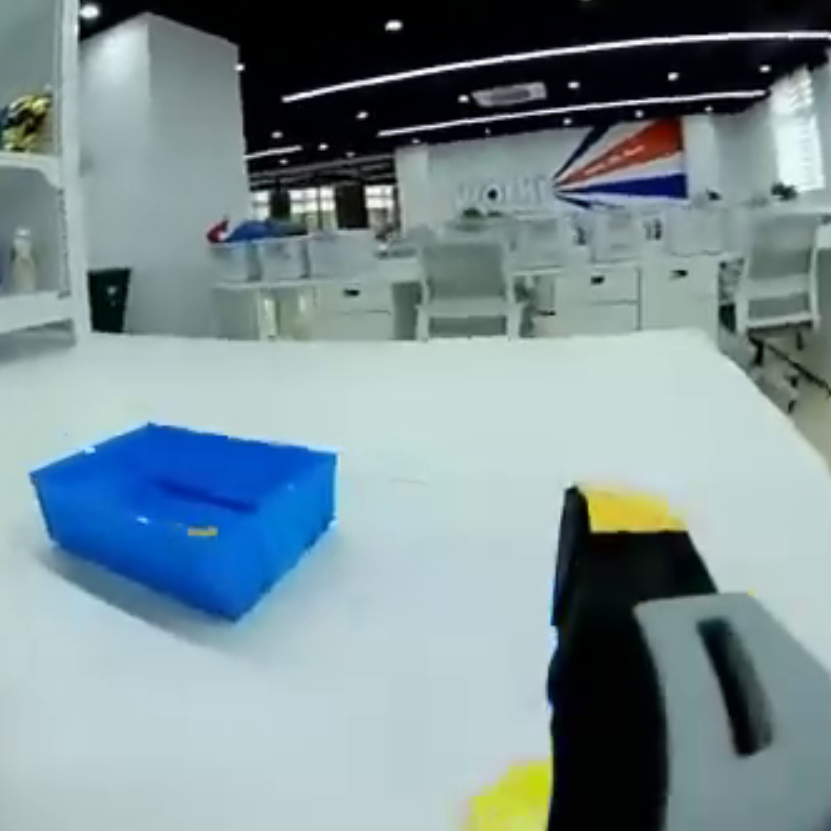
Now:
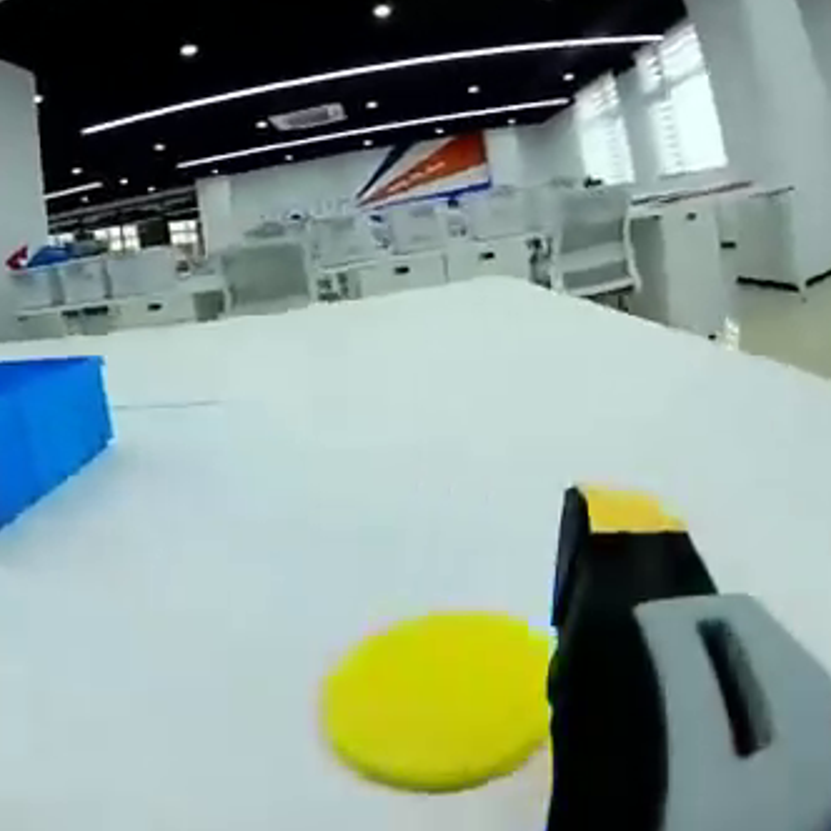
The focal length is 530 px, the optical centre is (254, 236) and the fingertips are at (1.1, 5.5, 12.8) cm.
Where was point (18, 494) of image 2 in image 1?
[251, 582]
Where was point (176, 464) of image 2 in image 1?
[385, 554]
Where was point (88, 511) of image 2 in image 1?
[310, 602]
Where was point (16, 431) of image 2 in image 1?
[253, 527]
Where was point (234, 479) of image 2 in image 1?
[437, 586]
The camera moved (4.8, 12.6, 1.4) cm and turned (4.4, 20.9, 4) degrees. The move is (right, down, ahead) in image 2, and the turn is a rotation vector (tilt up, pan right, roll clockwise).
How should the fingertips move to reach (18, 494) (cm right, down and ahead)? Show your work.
Same point in image 1: (251, 582)
Lens distortion: too large to triangulate
Depth by eye: about 27.1 cm
Right of the camera: about -14.4 cm
Down from the camera: about 15.7 cm
From the fingertips = (right, down, depth) - fingertips = (-14.4, 15.7, 27.1) - (1.1, 5.5, 12.8) = (-15.5, 10.2, 14.3) cm
Would closing now pinch that exact spot? no
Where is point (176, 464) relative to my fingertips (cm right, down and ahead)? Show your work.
Same point in image 1: (385, 554)
Lens distortion: too large to triangulate
Depth by eye: about 34.6 cm
Right of the camera: about -5.5 cm
Down from the camera: about 16.0 cm
From the fingertips = (right, down, depth) - fingertips = (-5.5, 16.0, 34.6) - (1.1, 5.5, 12.8) = (-6.6, 10.5, 21.8) cm
Would closing now pinch that exact spot? no
